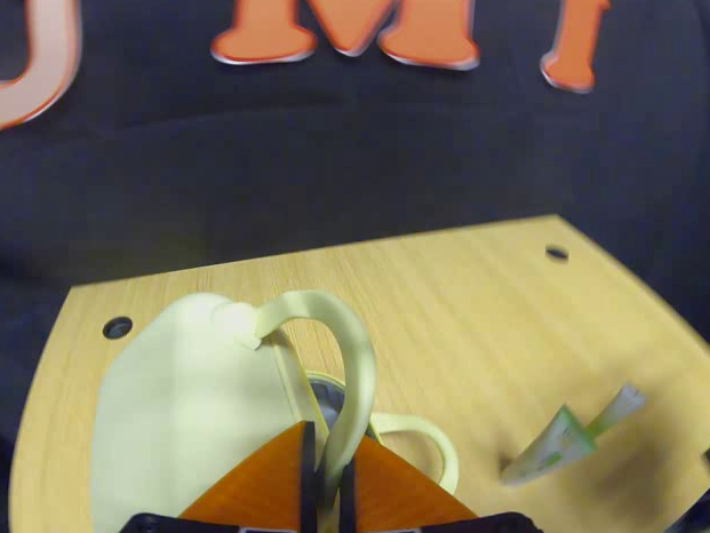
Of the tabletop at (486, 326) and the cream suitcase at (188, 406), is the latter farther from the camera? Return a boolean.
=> false
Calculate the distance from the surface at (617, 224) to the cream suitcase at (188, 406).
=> I'd say 1.244 m.
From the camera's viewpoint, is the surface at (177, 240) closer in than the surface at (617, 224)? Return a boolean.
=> true
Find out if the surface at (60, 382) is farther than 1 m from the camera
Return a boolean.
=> false
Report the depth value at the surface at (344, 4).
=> Around 0.364 m.
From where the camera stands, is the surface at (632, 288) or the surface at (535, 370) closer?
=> That's the surface at (535, 370).
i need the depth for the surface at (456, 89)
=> That's 0.511 m.
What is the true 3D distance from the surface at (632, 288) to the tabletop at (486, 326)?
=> Roughly 0.416 m.
